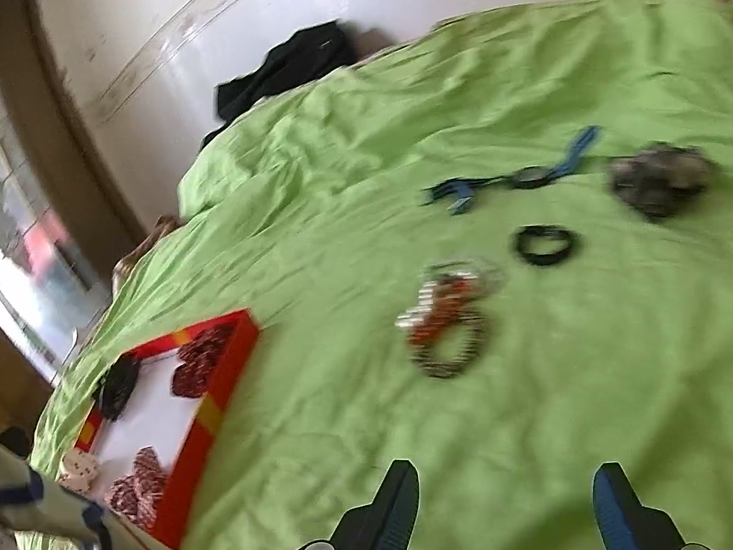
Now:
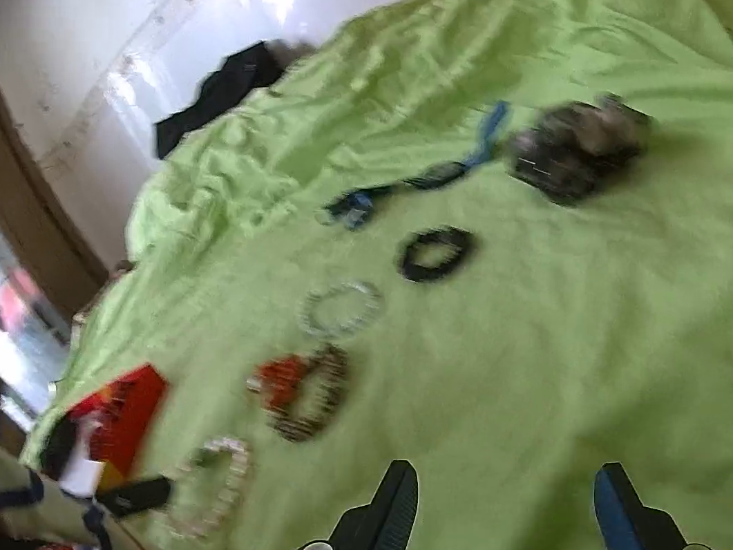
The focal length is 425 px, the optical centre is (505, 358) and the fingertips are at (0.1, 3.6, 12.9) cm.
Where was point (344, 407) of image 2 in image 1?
[488, 353]
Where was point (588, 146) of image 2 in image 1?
[675, 182]
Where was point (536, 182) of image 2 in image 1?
[632, 202]
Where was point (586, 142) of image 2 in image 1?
[674, 179]
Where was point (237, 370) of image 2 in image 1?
[359, 320]
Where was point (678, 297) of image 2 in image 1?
out of view
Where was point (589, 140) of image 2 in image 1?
[676, 178]
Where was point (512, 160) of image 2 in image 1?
[608, 181]
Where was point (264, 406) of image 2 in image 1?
[402, 350]
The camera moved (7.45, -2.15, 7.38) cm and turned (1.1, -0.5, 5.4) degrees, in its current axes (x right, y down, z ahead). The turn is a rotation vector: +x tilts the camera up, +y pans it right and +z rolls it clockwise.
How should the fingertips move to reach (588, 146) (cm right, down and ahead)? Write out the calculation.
In image 1: (675, 182)
Lens distortion: too large to triangulate
Depth by eye ≈ 21.5 cm
Right of the camera ≈ 4.7 cm
Down from the camera ≈ -12.0 cm
Offset = (right, down, depth) − fingertips = (4.7, -12.0, 21.5) − (0.1, 3.6, 12.9) = (4.6, -15.6, 8.6) cm
Between the fingers? no
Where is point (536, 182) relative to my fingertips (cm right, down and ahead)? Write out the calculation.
In image 1: (632, 202)
Lens distortion: too large to triangulate
Depth by eye ≈ 25.1 cm
Right of the camera ≈ 2.0 cm
Down from the camera ≈ -11.1 cm
Offset = (right, down, depth) − fingertips = (2.0, -11.1, 25.1) − (0.1, 3.6, 12.9) = (1.9, -14.7, 12.2) cm
Between the fingers? no
